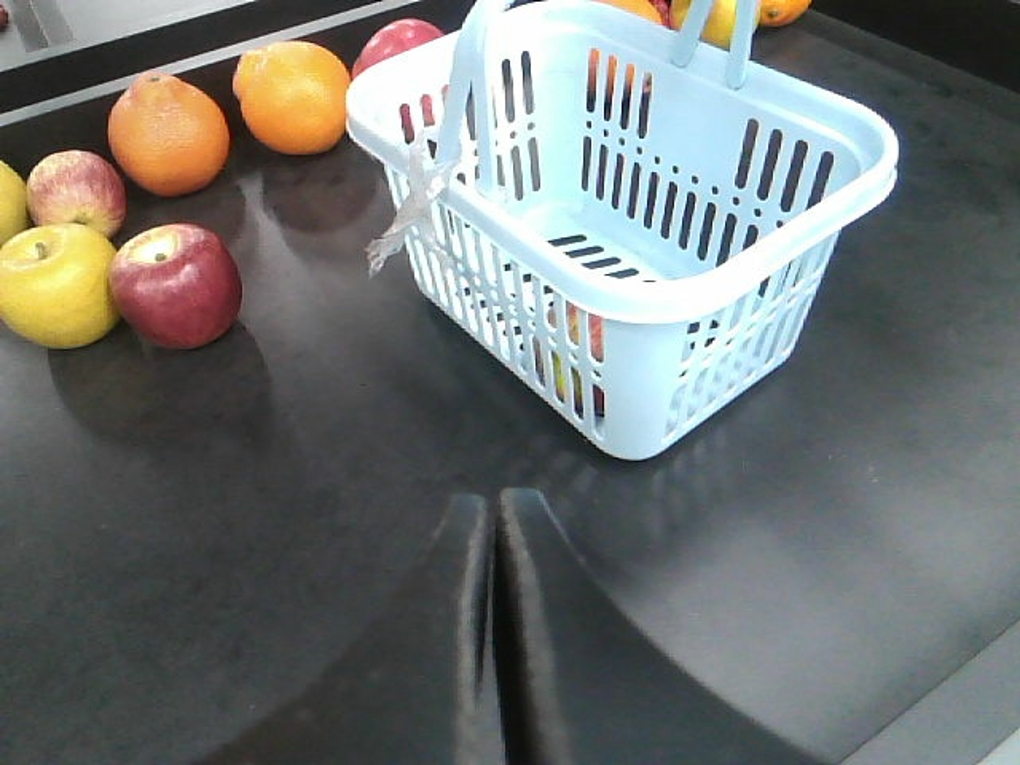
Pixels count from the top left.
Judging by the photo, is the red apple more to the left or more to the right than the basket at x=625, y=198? left
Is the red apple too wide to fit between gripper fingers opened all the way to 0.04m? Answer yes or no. yes
